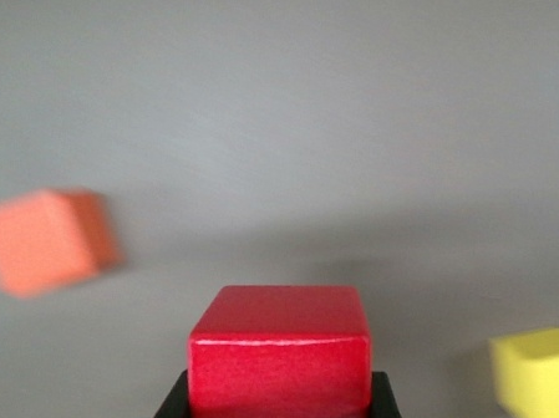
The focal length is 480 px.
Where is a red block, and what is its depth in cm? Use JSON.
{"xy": [278, 352], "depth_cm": 13.9}
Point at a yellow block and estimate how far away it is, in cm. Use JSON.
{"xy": [554, 376], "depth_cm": 29.2}
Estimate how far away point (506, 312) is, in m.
0.344
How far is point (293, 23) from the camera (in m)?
0.320
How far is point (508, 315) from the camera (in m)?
0.345
